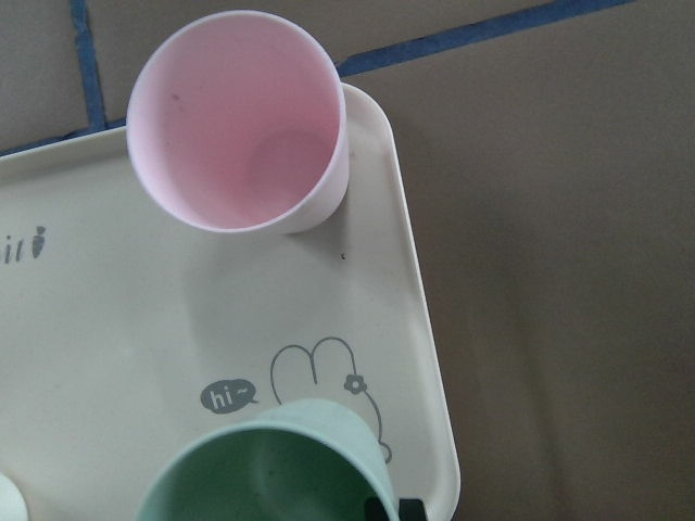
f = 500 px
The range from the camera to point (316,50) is 169 mm.
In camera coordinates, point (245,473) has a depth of 210 mm.
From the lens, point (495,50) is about 247 mm away.
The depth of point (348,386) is 242 mm.
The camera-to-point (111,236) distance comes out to 264 mm.
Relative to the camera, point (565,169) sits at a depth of 238 mm.
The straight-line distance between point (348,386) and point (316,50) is 151 mm.
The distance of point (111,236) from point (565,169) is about 231 mm.
